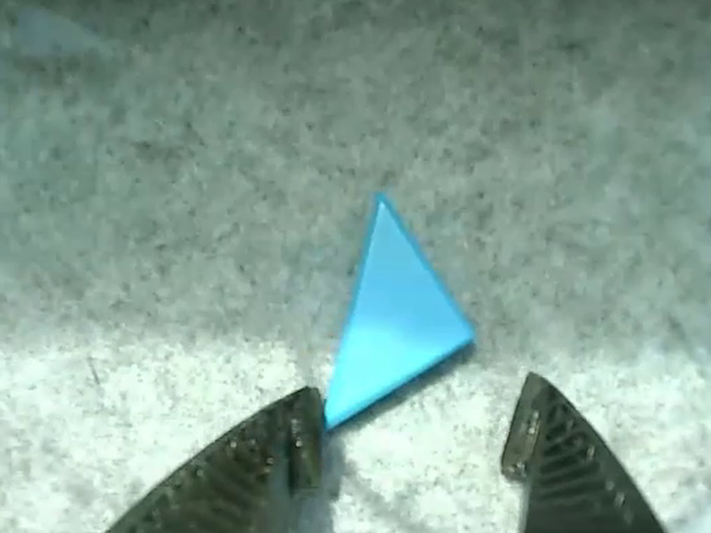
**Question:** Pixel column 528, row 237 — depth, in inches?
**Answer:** 4.9 inches.

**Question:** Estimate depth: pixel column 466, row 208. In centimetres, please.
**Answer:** 12.7 centimetres.

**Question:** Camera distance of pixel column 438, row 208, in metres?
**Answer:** 0.128 metres.

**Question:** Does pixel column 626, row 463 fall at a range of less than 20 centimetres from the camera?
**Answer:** Yes.

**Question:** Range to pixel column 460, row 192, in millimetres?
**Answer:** 128 millimetres.

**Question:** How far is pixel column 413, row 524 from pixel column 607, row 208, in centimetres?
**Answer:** 7.4 centimetres.

